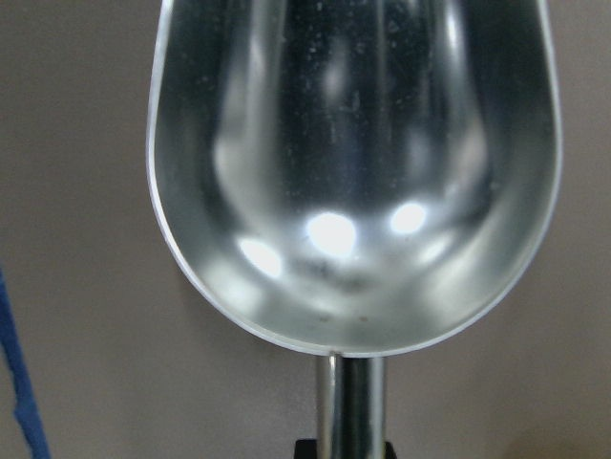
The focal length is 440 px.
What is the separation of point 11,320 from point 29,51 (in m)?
0.097

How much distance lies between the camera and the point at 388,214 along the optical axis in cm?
14.8

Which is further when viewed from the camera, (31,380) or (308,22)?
(31,380)

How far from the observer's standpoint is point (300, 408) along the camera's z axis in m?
0.194

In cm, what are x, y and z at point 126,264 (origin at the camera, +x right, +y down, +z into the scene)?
(-6.7, 1.4, 16.5)

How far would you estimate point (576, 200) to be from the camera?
18.5 centimetres

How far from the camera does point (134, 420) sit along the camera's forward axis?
0.184 m

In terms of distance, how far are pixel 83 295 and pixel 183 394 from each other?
0.058 meters

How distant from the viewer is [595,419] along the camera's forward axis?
0.222 m

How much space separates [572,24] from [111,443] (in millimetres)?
248

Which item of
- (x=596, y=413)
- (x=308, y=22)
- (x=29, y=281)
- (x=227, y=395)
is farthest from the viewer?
(x=596, y=413)

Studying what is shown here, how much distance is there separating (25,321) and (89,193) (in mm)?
56

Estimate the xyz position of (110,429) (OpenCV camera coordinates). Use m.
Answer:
(-0.082, 0.084, 0.184)

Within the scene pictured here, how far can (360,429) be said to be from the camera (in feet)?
0.379

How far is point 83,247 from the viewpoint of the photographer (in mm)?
161

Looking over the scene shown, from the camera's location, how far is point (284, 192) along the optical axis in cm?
14.7

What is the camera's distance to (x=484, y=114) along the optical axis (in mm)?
152

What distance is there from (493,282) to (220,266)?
0.091m

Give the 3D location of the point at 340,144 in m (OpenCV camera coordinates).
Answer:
(0.011, -0.028, 0.147)

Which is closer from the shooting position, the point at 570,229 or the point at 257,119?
the point at 257,119

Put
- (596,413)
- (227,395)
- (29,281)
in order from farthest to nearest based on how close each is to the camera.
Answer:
(596,413), (227,395), (29,281)

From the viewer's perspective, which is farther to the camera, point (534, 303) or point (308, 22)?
point (534, 303)
